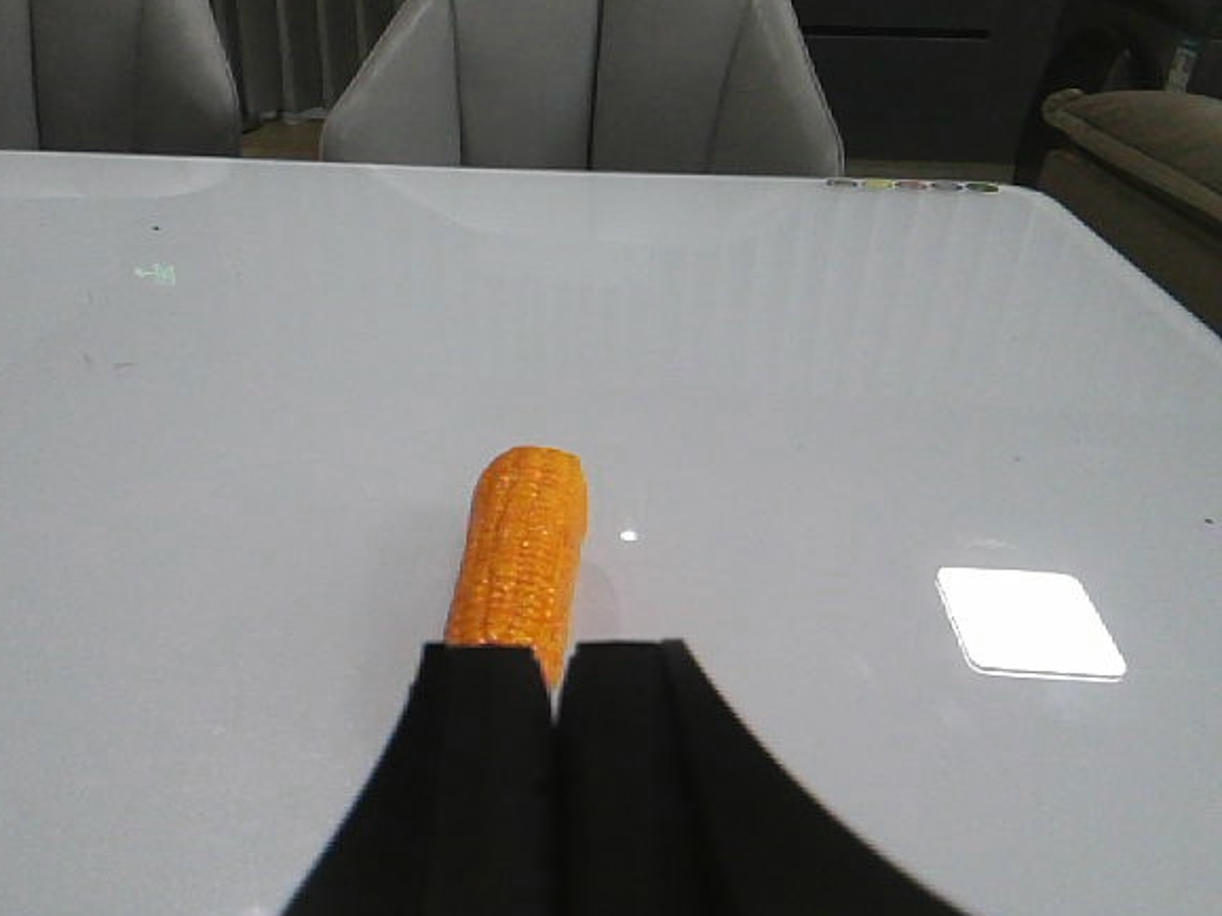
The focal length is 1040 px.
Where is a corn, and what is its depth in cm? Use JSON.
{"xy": [520, 547], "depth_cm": 34.3}
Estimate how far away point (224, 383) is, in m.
0.54
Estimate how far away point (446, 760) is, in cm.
9.5
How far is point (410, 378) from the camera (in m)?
0.54
